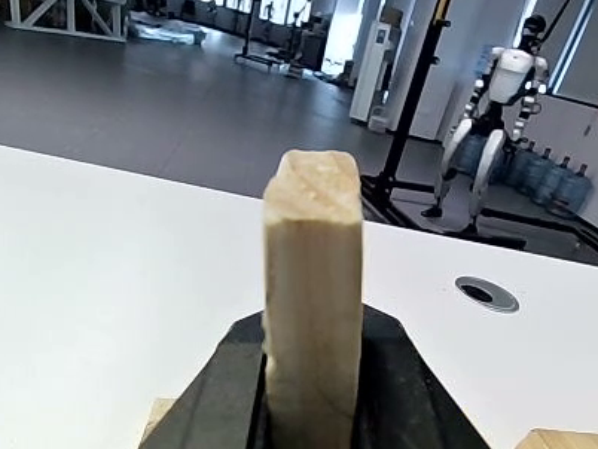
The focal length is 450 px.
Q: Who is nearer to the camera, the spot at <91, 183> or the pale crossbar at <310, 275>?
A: The pale crossbar at <310, 275>.
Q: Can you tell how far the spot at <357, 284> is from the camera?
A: Roughly 0.060 m.
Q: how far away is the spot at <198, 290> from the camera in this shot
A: Roughly 0.308 m.
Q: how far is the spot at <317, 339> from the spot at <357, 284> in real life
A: Roughly 0.009 m.
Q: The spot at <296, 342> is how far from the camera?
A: Roughly 0.061 m.
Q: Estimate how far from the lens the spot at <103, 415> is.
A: Roughly 0.198 m.
